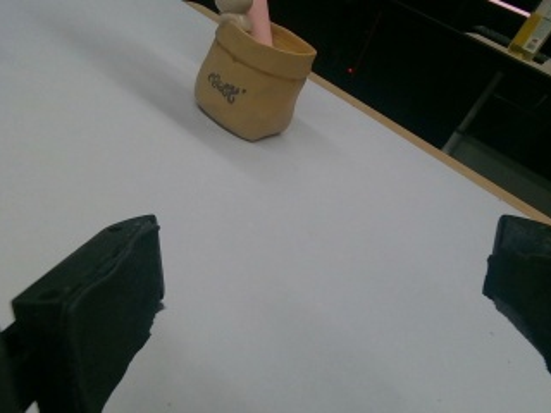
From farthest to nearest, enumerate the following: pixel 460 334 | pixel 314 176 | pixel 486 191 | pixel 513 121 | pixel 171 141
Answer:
pixel 513 121, pixel 486 191, pixel 314 176, pixel 171 141, pixel 460 334

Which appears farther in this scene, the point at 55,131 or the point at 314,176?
the point at 314,176

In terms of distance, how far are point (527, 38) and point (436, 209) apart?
109.3 cm

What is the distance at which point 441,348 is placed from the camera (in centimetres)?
19.7

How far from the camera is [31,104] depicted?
0.251m

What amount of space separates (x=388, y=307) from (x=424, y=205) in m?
0.141

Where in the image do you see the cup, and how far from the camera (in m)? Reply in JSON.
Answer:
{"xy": [250, 81], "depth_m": 0.276}

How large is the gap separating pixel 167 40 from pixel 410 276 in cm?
36.5

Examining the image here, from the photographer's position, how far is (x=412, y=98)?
164.6cm

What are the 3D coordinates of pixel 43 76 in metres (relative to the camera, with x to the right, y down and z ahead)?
(-0.169, -0.095, 0.281)

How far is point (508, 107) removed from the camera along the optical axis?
57.95 inches

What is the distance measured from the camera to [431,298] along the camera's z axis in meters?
0.227

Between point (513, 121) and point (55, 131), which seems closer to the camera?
point (55, 131)

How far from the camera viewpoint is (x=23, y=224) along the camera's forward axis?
17.7 cm

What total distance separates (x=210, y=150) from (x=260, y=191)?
0.052 meters

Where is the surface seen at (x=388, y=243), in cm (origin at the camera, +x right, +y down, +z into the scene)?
(7.9, 2.6, 25.7)

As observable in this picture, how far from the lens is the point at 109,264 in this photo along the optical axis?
0.232 feet

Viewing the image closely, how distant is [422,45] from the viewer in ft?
5.167
